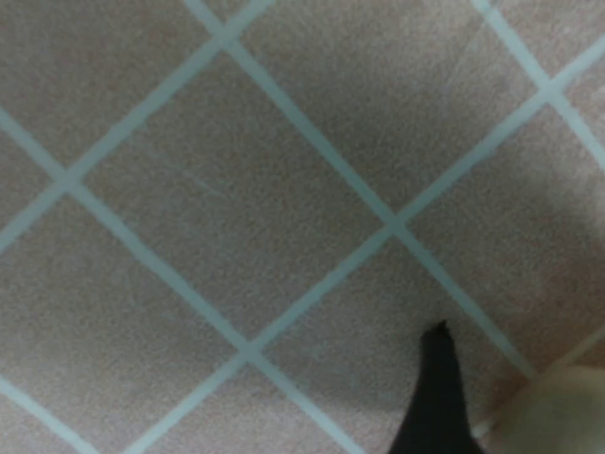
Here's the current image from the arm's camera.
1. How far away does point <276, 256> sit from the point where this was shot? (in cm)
12.4cm, roughly.
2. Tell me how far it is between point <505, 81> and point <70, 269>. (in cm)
My estimate is 9.9cm.
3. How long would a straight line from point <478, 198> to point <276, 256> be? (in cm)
My estimate is 4.5cm.
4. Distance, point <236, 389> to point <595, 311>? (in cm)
approx 8.4cm
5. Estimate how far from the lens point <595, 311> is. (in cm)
I'd estimate 12.6cm.
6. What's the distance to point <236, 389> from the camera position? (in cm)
13.0cm, roughly.
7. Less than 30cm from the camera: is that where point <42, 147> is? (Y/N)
Y
